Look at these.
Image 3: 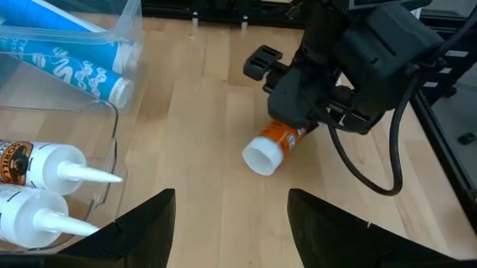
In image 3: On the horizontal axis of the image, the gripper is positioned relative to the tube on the right.
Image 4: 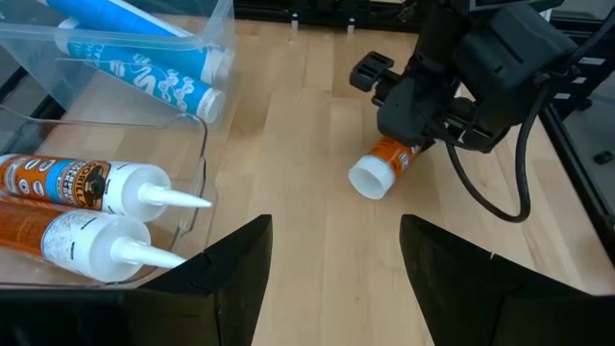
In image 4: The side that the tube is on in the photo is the left.
